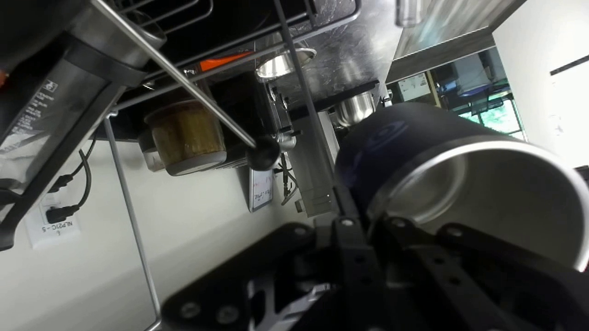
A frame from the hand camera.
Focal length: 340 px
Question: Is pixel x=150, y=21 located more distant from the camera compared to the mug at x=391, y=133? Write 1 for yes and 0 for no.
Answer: 1

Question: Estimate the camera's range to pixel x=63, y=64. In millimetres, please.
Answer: Depth: 189 millimetres.

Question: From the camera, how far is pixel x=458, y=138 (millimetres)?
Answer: Depth: 133 millimetres.

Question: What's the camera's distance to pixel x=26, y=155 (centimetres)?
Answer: Close to 21.6 centimetres.

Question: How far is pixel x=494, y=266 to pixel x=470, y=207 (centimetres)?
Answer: I'd say 9.9 centimetres.

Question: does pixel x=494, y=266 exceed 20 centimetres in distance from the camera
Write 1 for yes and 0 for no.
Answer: 0

